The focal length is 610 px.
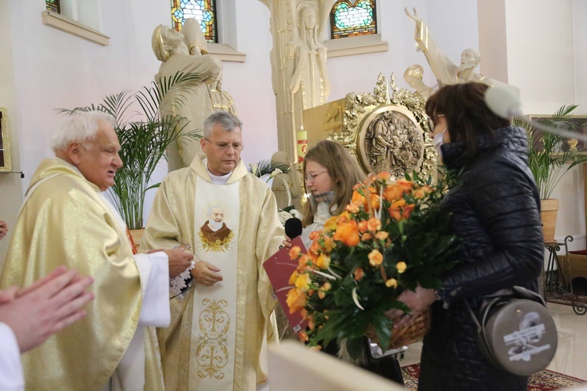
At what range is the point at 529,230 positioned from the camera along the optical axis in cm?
160

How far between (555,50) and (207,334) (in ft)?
25.5

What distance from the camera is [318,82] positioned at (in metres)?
7.91

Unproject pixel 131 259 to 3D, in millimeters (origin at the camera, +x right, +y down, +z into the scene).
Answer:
(-636, 251, 2404)

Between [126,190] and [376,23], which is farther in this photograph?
[376,23]

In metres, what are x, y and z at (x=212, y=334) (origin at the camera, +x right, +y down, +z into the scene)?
(-0.44, 0.75, 3.30)

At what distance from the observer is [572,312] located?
6.86 meters

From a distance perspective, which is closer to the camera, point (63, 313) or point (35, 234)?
point (63, 313)

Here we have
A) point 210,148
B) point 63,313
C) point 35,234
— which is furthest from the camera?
point 210,148

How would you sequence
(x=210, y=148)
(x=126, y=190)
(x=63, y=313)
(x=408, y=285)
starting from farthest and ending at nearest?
(x=126, y=190) > (x=210, y=148) > (x=408, y=285) > (x=63, y=313)

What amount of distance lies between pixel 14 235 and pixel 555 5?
29.0 feet

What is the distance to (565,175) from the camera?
360 inches

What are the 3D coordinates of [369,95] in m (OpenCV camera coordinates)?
(0.74, -0.97, 5.94)

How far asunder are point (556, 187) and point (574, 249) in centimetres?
98

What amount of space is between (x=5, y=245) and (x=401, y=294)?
5.58m

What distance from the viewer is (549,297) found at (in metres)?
7.61

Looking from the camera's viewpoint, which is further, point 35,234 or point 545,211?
point 545,211

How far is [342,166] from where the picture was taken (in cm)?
278

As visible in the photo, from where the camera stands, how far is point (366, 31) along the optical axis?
12609 millimetres

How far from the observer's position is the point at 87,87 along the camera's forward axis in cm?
830

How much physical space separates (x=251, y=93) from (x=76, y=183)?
9315 mm

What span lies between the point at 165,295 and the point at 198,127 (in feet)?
14.7

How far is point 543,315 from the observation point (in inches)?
63.8
